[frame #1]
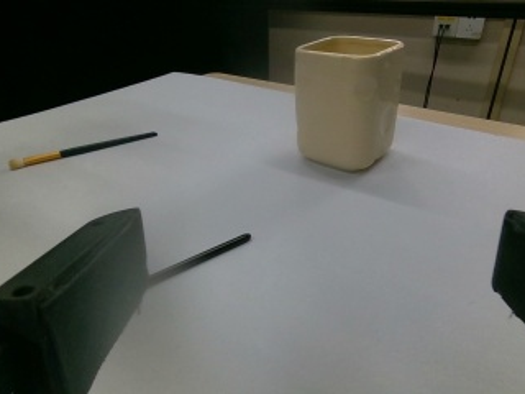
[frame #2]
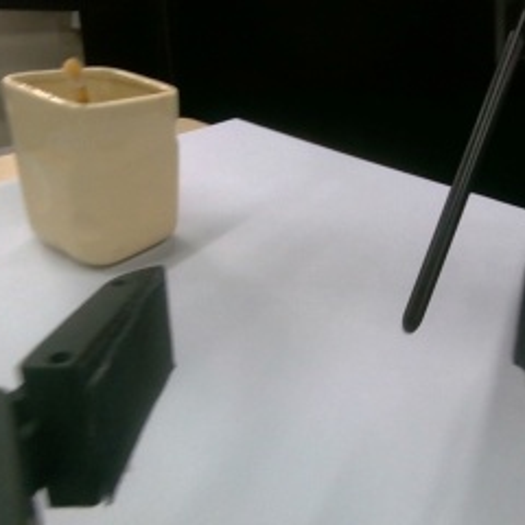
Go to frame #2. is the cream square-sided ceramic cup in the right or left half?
left

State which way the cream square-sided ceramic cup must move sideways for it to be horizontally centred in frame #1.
left

